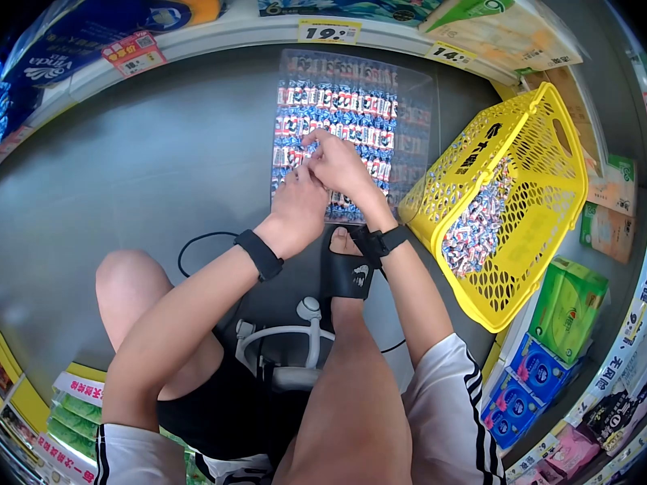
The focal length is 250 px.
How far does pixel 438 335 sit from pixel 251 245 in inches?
10.49

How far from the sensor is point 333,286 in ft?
1.687

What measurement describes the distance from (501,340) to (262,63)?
3.626 ft

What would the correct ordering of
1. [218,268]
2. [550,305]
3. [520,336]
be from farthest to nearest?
[520,336]
[550,305]
[218,268]

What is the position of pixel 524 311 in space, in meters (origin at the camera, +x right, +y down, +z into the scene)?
(0.621, 0.203, 0.555)

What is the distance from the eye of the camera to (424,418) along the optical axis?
0.777 feet

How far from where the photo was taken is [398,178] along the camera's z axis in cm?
50.2

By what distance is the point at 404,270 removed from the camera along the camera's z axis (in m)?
0.311

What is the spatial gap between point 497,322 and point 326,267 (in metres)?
0.387

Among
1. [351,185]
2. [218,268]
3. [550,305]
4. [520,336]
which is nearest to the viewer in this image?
[218,268]

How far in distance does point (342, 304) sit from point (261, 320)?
210 millimetres

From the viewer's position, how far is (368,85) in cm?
42.9

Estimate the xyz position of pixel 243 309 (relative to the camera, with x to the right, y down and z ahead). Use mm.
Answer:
(-192, 159, 561)

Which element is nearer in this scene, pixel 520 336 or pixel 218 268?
pixel 218 268

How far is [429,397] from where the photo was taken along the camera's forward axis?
249 millimetres

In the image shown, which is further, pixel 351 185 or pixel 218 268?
pixel 351 185

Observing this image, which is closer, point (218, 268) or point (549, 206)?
point (218, 268)

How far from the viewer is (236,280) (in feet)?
0.793

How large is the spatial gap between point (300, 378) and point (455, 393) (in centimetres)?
29.3

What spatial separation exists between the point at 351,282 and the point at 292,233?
0.254 m

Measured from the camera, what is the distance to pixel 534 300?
53.0 cm

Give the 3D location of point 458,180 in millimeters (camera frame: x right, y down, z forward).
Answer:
(225, -106, 363)

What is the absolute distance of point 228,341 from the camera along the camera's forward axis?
56.4cm
